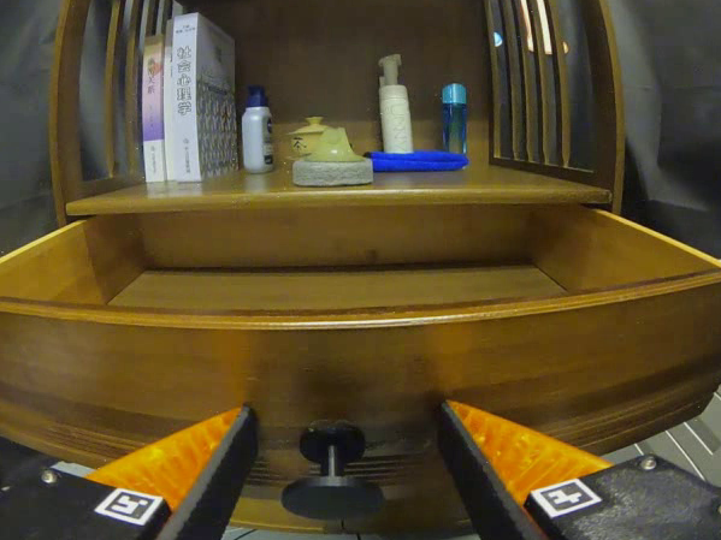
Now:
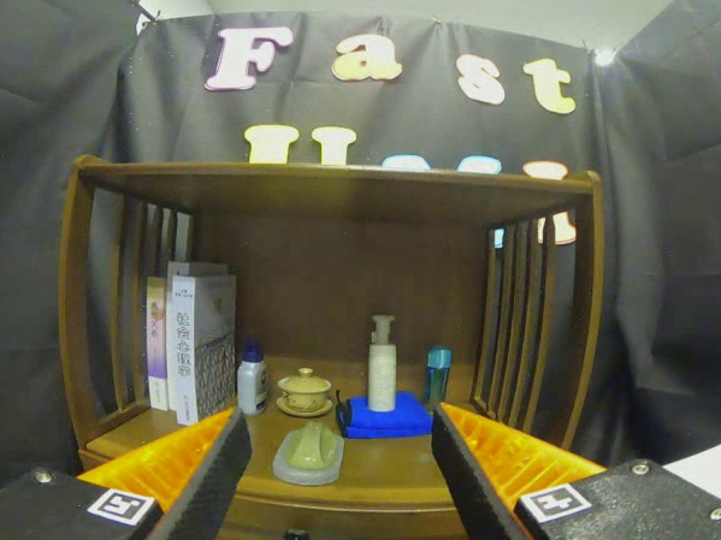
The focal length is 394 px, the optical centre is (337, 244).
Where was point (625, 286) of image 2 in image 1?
[623, 101]
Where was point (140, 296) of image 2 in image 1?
[137, 54]
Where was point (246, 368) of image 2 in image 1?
[250, 114]
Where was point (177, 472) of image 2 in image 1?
on the gripper
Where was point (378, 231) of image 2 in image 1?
[373, 0]
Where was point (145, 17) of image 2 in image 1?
out of view
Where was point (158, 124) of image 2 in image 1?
out of view
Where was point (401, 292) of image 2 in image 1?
[404, 52]
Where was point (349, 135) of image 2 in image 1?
out of view
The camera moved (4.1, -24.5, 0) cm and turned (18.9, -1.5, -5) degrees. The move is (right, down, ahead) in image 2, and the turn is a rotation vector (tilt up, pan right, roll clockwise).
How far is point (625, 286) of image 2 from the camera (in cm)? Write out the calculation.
In image 1: (623, 101)
Lens distortion: too large to triangulate
Depth ≈ 90.9 cm
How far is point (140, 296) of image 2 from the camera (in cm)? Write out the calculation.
In image 1: (137, 54)
Lens distortion: too large to triangulate
Depth ≈ 50.2 cm
